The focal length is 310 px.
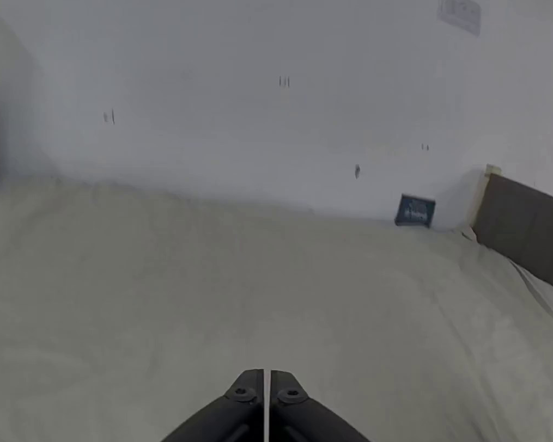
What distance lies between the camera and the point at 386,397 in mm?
365

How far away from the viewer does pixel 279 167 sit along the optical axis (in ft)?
3.81

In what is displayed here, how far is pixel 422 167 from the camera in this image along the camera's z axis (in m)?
1.18

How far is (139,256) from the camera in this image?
1.901 ft

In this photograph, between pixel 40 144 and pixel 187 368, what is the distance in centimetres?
126.1

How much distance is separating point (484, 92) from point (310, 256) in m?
1.08

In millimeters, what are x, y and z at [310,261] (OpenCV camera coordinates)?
(79, 94, 709)

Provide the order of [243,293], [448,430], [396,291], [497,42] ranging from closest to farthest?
1. [448,430]
2. [243,293]
3. [396,291]
4. [497,42]

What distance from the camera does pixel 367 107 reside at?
3.575 ft

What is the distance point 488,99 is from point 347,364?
4.217 ft

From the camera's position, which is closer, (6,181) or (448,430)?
(448,430)

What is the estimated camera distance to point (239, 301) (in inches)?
20.23

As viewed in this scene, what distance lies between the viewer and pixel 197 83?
1.03 metres

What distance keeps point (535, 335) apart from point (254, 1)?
1.31 metres

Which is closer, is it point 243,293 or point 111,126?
point 243,293

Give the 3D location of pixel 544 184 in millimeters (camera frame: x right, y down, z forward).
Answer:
(1402, -208, 1225)

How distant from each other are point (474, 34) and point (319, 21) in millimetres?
671

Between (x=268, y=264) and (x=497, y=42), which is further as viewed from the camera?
(x=497, y=42)

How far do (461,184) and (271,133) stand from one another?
849mm

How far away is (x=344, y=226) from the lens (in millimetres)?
1002

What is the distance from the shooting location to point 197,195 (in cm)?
114.0

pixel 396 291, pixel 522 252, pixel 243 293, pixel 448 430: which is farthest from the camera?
pixel 522 252

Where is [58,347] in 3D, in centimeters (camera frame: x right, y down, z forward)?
(-29.2, 16.6, 32.3)
